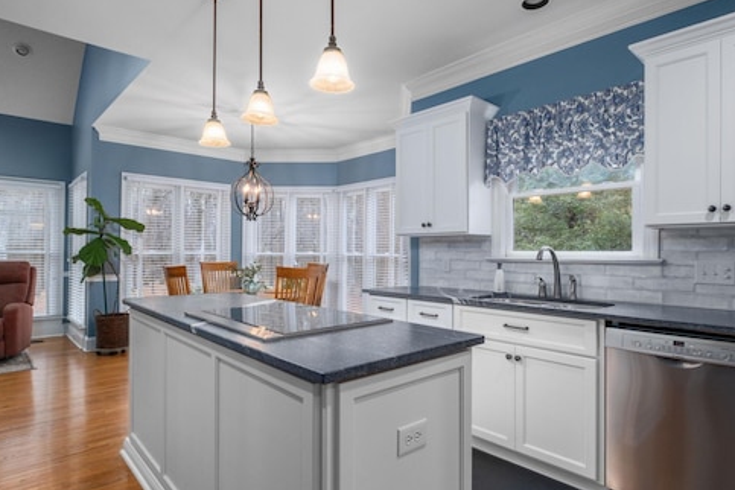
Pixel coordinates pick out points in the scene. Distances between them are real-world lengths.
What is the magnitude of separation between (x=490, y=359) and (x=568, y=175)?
1346 mm

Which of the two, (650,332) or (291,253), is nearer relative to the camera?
(650,332)

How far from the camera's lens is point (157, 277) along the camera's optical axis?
597 cm

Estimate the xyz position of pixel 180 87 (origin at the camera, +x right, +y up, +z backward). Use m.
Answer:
(-1.73, 1.46, -4.17)

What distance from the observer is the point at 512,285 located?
3246 mm

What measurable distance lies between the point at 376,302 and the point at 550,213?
1.43 m

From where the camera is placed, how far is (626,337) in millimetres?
2148

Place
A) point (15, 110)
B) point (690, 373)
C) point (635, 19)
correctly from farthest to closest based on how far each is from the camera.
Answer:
point (15, 110), point (635, 19), point (690, 373)

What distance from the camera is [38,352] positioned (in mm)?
5361

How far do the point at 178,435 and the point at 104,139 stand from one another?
465 cm

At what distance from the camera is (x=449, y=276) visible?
3.72 meters

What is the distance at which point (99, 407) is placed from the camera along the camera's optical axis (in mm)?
3596

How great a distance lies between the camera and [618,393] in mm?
2181

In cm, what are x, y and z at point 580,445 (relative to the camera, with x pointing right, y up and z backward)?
(109, -102, -233)

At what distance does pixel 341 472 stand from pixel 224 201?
5.89 metres

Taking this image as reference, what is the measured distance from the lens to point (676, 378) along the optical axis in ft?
6.55

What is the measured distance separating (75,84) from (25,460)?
512cm

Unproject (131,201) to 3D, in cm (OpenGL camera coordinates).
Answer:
(-297, 55, -572)

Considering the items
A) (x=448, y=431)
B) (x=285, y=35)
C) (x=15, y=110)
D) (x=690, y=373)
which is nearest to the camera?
(x=448, y=431)

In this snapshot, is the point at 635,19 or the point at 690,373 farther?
the point at 635,19

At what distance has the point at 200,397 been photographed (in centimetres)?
187

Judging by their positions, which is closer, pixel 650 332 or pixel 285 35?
pixel 650 332

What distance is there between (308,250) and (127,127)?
2.88 m
